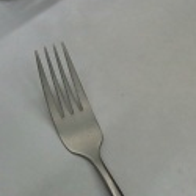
Q1. the camera and pixel (29, 145) less than 9 centimeters apart? Answer in JSON.
A1. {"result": false}

Q2. If I'm looking through this camera, how far away is the fork at (80, 120)? Use centimeters. Answer in JSON.
A2. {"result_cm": 19.4}

Q3. Identify whichever of pixel (47, 145) and pixel (126, 75) lies farther from the camera. Answer in JSON.
A3. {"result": "pixel (126, 75)"}

Q4. Depth ordering question: pixel (83, 21) in front of pixel (61, 141) relative to the camera? Answer in JSON.
A4. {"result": false}

Q5. How far does pixel (80, 68) lie from the point of view of this shot? Use centimeters. Answer in JSON.
A5. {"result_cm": 21.5}

Q6. Distance of the fork at (80, 120) relative to pixel (80, 68)? Use centimeters. Answer in JSON.
A6. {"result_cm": 3.8}

Q7. camera to pixel (138, 90) distance pls
Use centimeters. Answer in JSON.
A7. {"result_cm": 21.2}

